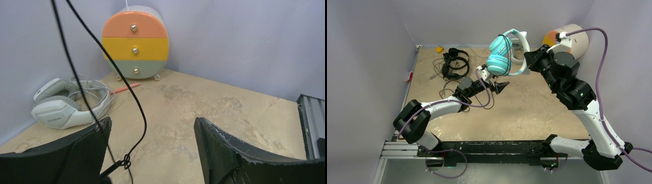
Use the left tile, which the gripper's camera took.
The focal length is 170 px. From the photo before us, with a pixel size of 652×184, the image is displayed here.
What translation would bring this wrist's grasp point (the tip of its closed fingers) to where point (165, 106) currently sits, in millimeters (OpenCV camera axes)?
(9, 18, 393)

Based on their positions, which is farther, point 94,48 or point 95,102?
point 94,48

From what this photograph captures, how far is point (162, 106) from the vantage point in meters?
0.542

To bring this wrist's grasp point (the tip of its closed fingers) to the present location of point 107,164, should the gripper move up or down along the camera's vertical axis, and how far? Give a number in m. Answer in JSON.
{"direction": "down", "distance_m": 0.143}

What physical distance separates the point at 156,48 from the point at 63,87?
1.052ft

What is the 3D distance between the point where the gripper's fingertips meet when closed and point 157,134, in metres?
0.318

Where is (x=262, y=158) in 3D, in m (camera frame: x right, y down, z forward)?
(0.042, 0.028, 0.070)

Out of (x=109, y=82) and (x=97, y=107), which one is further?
(x=109, y=82)

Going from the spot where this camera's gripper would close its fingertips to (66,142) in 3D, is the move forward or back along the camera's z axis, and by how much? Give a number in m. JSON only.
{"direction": "back", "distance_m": 0.060}

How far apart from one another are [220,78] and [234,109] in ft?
0.640

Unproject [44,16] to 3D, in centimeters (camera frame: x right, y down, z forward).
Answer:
(-33.5, -21.4, 45.3)

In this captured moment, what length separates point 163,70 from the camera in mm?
727

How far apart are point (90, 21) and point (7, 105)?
0.358 meters

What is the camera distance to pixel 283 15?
1.577ft

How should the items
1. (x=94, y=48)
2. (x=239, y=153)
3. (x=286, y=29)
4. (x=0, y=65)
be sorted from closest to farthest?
1. (x=239, y=153)
2. (x=0, y=65)
3. (x=286, y=29)
4. (x=94, y=48)

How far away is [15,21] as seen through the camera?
0.402 m

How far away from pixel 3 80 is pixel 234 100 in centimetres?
66.6

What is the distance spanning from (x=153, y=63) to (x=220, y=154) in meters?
0.527

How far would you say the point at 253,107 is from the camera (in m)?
0.535

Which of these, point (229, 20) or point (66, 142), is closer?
point (66, 142)

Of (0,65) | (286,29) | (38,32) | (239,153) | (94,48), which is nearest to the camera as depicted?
(239,153)

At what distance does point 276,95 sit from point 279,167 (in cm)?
68.1

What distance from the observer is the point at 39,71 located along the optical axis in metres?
0.478

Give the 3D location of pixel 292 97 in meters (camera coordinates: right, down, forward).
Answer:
(0.462, 0.014, 0.589)

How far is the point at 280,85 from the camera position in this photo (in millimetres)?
588

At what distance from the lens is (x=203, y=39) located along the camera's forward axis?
0.633m

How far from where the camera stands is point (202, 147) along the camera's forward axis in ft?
0.440
